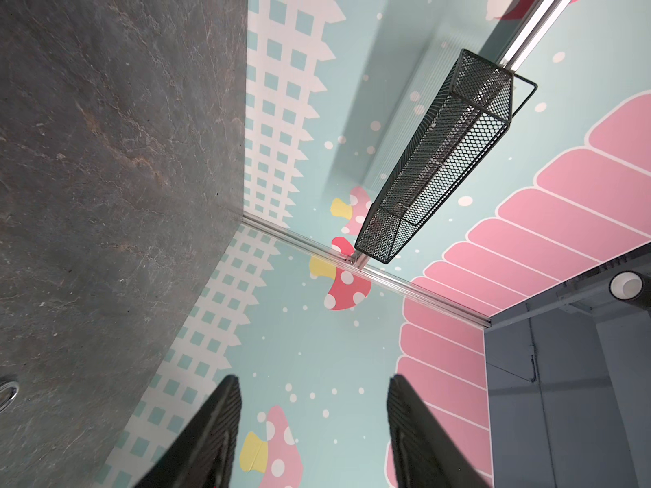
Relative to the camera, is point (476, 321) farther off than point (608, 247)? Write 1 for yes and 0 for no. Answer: 1
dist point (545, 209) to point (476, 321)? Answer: 0.497 m
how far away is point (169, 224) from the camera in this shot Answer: 0.451 m
